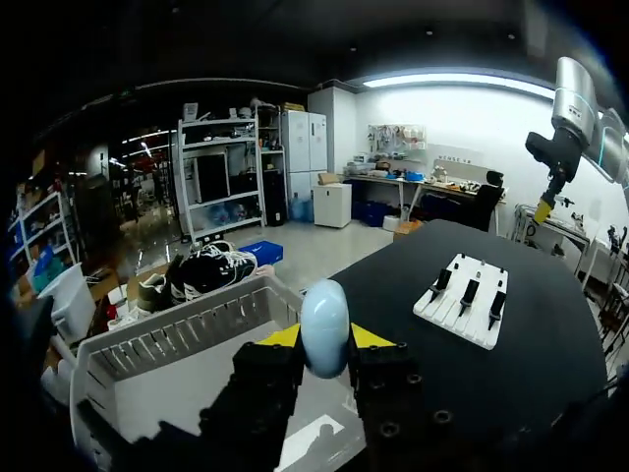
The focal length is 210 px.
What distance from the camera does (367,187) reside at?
3672 millimetres

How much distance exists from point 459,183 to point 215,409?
3.33 meters

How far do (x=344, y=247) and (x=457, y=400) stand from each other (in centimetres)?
226.9

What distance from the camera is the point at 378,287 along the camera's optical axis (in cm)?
38.7

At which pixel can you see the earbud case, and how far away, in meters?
(326, 326), 0.092 meters

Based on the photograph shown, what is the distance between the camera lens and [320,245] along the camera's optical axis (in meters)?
2.47

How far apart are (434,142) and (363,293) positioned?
130.25 inches

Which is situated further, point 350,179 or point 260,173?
point 350,179

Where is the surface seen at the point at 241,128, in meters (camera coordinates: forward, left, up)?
(2.546, 1.316, 1.793)

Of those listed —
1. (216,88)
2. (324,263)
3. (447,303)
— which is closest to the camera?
(447,303)

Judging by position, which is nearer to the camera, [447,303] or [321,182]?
[447,303]

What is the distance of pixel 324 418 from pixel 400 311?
213 millimetres

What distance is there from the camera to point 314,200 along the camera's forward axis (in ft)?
9.72

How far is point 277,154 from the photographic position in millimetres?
3079

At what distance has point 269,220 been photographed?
319.3 centimetres

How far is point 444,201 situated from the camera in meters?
2.30

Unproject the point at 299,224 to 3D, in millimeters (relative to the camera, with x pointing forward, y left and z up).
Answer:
(3228, 465, 359)

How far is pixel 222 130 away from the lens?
8.032ft
